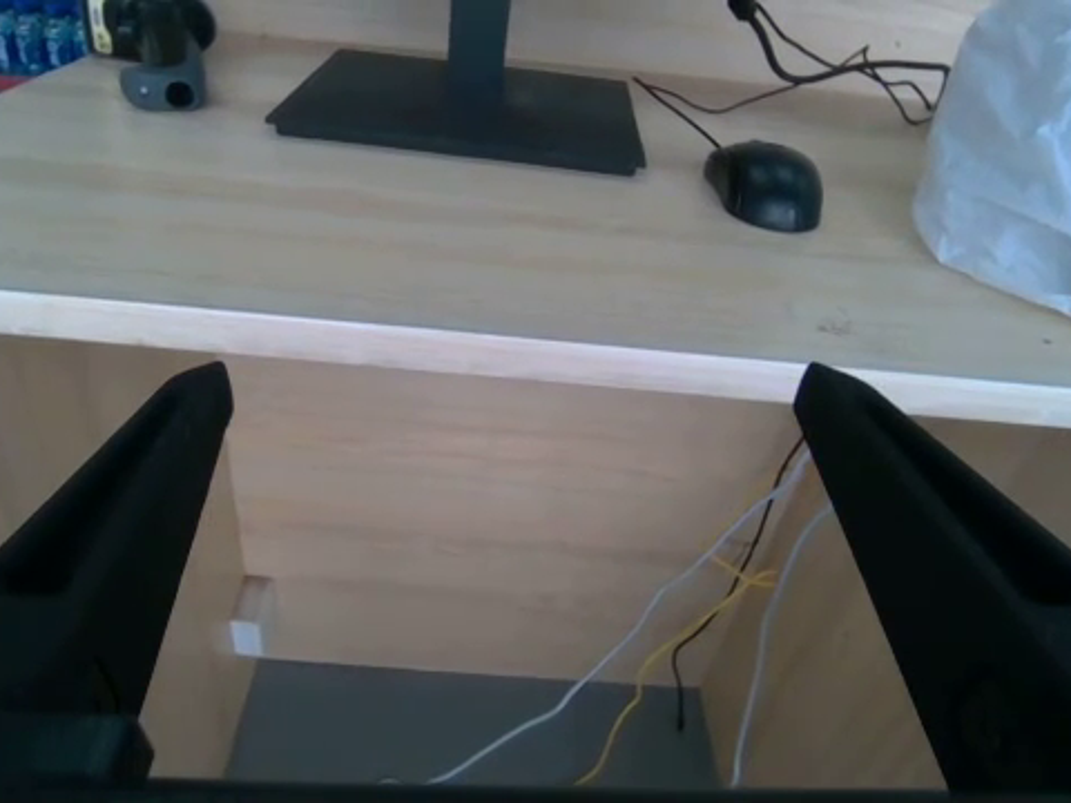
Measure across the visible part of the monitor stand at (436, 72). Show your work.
True size ~ 21.3 cm
Edge pixels: (329, 60), (630, 96)
Size in the image = sqrt((630 - 329)**2 + (96 - 60)**2) = 303 px
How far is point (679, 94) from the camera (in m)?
0.577
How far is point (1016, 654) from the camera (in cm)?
7.7
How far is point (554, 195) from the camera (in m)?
0.383
